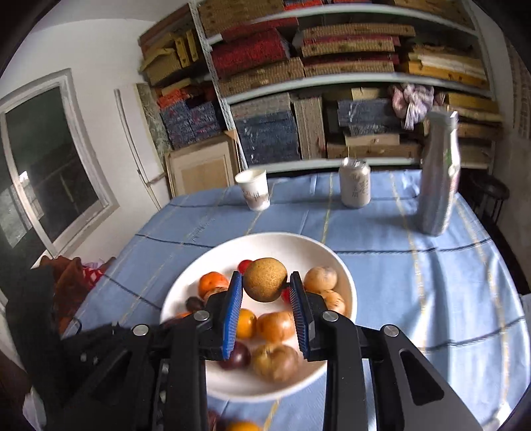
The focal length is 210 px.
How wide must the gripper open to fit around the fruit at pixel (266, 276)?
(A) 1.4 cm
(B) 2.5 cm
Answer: (B)
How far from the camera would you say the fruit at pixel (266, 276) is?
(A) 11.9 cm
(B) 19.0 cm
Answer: (A)
